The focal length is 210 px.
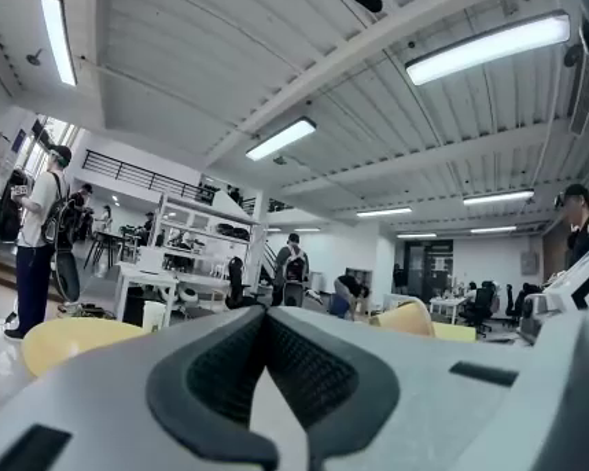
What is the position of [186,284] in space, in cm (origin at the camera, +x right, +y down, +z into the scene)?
(-182.4, 88.9, 322.0)

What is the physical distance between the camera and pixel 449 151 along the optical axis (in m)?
2.39

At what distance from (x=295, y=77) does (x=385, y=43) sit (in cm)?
91.1

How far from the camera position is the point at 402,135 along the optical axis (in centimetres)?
237.8

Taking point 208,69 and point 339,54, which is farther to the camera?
point 208,69

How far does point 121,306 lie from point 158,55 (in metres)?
2.60

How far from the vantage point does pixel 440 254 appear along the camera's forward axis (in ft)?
19.02

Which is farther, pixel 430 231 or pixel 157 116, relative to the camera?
pixel 430 231

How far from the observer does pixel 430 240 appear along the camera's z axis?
599.1 cm

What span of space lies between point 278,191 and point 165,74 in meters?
3.31

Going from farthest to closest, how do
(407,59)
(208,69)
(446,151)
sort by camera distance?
(446,151)
(208,69)
(407,59)

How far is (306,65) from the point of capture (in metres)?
1.52

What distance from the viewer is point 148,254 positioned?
6.351 ft

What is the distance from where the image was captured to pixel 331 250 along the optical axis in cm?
592.7

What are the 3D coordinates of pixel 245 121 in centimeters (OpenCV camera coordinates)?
(-62.5, -149.4, 239.0)

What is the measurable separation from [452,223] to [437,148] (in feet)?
12.54

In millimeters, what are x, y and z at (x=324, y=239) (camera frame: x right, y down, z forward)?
(881, 125, 6060)

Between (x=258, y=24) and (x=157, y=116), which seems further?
(x=157, y=116)

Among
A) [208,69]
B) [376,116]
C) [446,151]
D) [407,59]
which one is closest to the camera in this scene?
[407,59]

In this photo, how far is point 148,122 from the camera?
2412 mm

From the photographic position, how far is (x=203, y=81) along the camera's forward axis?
1725mm

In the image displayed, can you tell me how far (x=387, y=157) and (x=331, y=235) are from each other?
10.794 feet

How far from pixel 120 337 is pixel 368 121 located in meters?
2.90
